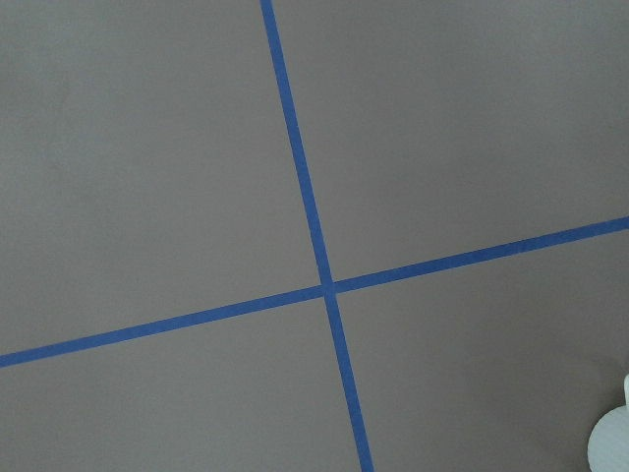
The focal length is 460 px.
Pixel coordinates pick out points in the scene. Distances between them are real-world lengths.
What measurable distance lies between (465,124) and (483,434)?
0.834 feet

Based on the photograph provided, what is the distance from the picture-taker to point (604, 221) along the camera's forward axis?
0.372 meters

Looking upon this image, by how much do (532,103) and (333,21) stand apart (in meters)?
0.183

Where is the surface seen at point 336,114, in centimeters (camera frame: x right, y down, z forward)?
(1.9, -10.7, 39.3)

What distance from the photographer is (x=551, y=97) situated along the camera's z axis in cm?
38.2

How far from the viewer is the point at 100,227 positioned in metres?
0.399

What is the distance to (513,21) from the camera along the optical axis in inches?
15.29

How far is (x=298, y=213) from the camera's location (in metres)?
0.389

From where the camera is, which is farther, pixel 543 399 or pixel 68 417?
pixel 68 417

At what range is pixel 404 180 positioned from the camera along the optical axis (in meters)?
0.385

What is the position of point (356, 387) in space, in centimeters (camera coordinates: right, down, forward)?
(3.4, 12.3, 37.6)

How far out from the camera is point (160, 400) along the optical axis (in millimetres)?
385

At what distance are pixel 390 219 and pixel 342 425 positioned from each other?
174mm

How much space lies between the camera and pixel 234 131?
0.397 m

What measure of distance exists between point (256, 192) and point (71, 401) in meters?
0.239

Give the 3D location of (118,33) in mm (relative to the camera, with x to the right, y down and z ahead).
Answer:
(-177, -185, 411)

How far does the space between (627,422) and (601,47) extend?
0.301m

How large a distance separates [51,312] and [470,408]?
1.190 ft

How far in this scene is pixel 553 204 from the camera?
376 mm
